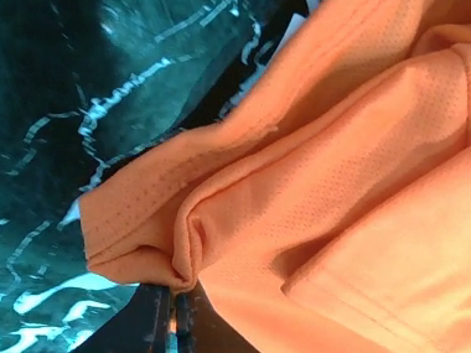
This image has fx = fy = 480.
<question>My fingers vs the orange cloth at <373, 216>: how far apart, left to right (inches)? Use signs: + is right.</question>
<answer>2.3</answer>
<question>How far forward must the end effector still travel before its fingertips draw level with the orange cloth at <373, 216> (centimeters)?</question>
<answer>1.2</answer>
